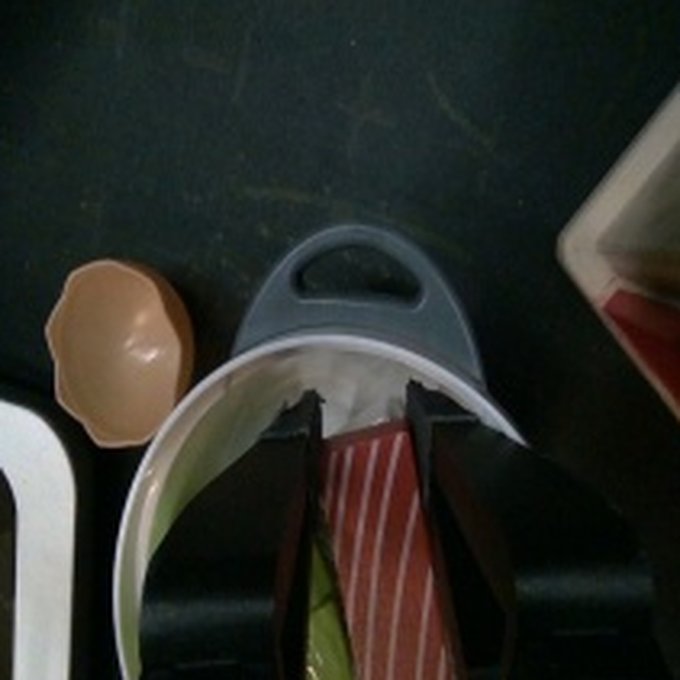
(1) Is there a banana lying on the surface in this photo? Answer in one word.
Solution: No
(2) From the camera's point of view, is the point at (481, 207) more than 24cm away? (yes/no)
Solution: No
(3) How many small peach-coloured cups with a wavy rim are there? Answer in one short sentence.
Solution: There is one small peach-coloured cup with a wavy rim.
(4) Estimate depth: the point at (88, 201). Report lengths in centimetres.
Solution: 16.5
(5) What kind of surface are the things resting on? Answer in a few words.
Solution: A dark, scuffed, greenish-black surface
(6) Say the depth of the point at (655, 478). Report lengths in centimetres.
Solution: 14.2
(7) Compute the depth of the grey handle at pixel (356, 285) in camera coordinates. Report lengths in centimetres.
Solution: 15.4
